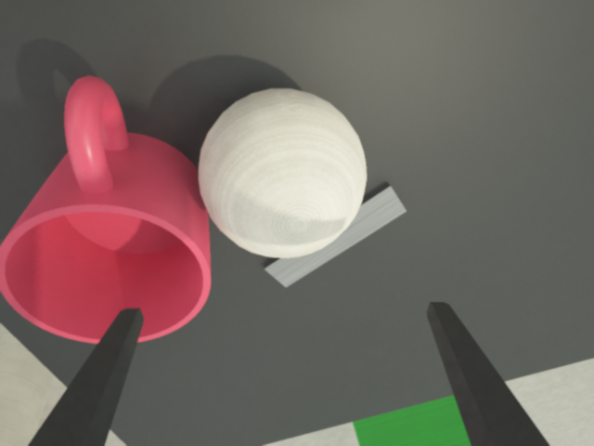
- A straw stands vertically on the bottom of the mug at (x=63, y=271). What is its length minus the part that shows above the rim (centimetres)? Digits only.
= 5.3
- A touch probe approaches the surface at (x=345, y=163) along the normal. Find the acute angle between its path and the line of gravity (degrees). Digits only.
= 49
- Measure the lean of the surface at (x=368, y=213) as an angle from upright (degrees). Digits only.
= 90
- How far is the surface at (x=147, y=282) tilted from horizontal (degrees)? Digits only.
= 89
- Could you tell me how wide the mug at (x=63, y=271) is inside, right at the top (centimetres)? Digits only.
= 6.6
